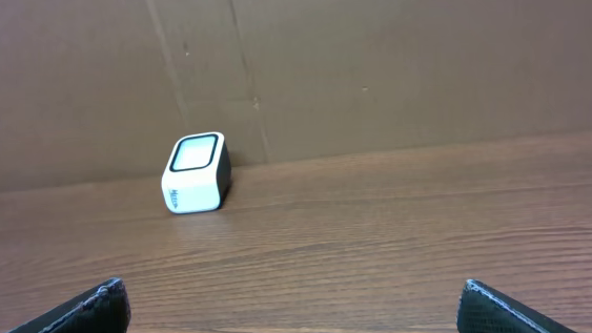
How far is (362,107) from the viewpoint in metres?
0.588

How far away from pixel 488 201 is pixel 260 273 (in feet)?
0.956

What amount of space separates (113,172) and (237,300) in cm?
52.0

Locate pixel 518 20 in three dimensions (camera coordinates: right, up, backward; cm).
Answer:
(32.2, 21.1, -49.7)

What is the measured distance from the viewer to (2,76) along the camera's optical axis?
664 mm

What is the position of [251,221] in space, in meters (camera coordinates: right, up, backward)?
(-0.062, -0.077, -0.477)

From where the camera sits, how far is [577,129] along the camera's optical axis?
55.0 cm

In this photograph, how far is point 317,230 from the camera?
1.410 feet

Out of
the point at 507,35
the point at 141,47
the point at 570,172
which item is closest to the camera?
the point at 570,172

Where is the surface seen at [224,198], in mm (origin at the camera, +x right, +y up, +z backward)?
(-117, -52, -556)

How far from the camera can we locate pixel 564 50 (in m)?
0.505

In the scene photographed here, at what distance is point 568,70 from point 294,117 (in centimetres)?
42.6

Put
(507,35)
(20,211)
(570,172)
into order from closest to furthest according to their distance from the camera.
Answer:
1. (570,172)
2. (507,35)
3. (20,211)

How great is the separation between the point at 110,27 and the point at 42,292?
1.431 ft

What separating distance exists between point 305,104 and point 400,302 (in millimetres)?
380

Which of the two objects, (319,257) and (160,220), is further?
(160,220)

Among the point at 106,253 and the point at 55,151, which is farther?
the point at 55,151

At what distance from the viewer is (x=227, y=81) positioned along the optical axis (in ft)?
1.975

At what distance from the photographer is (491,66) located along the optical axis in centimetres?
52.9

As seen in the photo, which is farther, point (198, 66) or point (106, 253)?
point (198, 66)

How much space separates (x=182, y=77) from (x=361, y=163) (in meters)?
0.351

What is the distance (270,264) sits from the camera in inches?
15.26

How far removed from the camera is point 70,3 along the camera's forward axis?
1.909ft
